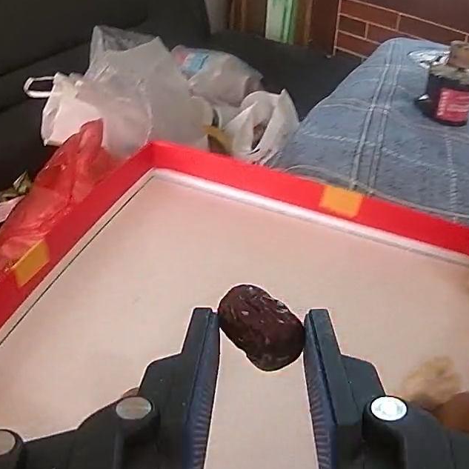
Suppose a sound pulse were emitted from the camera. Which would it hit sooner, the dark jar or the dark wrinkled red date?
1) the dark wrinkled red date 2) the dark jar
1
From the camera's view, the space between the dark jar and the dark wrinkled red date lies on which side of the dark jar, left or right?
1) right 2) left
2
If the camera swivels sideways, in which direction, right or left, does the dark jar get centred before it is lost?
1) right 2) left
1
